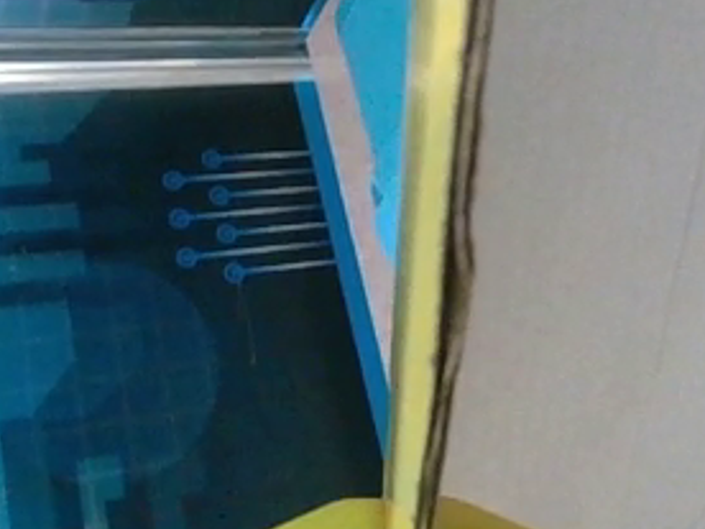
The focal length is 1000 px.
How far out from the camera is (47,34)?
0.86 meters

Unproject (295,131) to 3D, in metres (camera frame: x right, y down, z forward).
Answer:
(-0.055, -0.129, 0.959)

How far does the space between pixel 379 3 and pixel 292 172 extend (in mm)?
242

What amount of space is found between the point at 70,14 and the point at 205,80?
0.454 ft

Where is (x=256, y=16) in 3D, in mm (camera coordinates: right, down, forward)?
(-89, -232, 921)

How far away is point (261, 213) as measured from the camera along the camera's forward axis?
917 mm

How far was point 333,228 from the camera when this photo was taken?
923 mm

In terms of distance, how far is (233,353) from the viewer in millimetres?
862

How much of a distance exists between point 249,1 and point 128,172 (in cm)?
18.8

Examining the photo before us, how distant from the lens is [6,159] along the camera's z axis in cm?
85.2

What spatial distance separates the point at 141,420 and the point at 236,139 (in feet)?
0.90

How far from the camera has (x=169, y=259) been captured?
870 mm

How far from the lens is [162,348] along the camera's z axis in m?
0.84

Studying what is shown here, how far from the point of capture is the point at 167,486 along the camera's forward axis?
80.5 cm

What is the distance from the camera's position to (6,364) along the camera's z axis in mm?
795

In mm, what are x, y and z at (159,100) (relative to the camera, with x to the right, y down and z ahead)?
(-177, -152, 921)
